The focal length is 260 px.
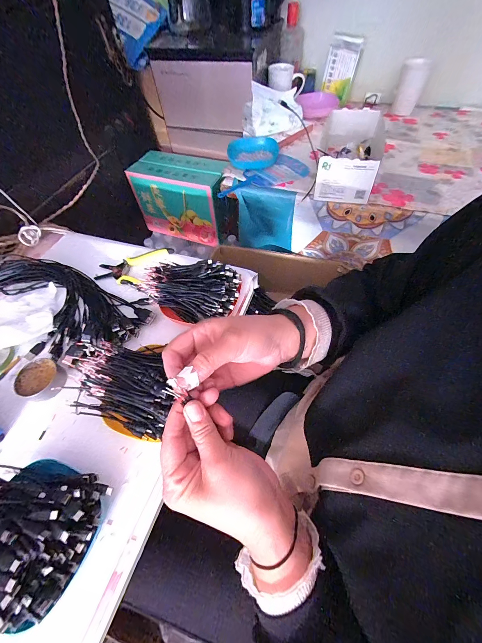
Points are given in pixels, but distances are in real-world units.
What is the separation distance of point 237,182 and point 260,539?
71.2cm

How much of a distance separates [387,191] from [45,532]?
0.828 meters

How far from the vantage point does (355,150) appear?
0.600 m

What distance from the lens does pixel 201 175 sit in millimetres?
855

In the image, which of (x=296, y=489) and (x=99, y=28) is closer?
(x=296, y=489)

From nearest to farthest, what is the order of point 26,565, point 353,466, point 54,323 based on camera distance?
point 353,466 → point 26,565 → point 54,323

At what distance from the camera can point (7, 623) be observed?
241 mm

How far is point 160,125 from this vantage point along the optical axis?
912 millimetres

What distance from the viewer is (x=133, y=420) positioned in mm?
355

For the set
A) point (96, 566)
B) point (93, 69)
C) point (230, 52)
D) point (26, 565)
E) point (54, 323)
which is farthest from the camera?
point (230, 52)

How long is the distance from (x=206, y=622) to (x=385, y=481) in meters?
0.316

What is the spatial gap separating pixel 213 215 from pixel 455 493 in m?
0.896

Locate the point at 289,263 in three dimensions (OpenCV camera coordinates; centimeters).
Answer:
(14.7, -17.8, 80.8)

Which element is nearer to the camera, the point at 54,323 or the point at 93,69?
the point at 54,323

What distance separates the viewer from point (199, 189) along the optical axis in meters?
0.824

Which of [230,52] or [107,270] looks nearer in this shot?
[107,270]

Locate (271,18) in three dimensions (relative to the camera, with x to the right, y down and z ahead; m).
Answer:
(0.084, -0.836, 0.732)

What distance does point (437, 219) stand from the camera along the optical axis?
576 mm

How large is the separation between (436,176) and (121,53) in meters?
0.909

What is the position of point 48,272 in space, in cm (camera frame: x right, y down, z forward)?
(-40.5, -10.4, 55.6)

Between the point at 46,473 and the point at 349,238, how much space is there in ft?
2.462

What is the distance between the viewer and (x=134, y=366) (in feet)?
1.216

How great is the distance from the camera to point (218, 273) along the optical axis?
44.4 cm
